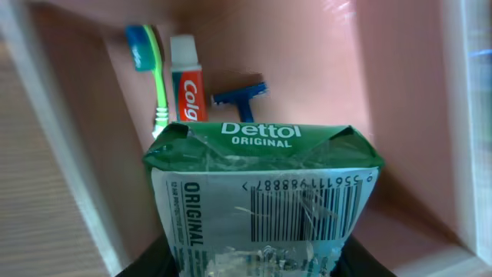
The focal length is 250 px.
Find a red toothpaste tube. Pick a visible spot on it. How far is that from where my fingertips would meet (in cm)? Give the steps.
Where the fingertips would meet: at (244, 227), depth ≈ 9.5 cm
Red toothpaste tube: at (187, 68), depth ≈ 16.3 cm
Ahead = object depth - fingertip depth = 16.3 - 9.5 = 6.8 cm
Right of the fingertips ≈ -3.8 cm
Down from the fingertips ≈ -8.0 cm
Total distance = √(ahead² + right² + down²) = √(6.8² + (-3.8)² + (-8.0)²) = 11.2 cm
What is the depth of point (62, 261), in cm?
20.0
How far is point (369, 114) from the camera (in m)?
0.212
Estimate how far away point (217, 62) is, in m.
0.186
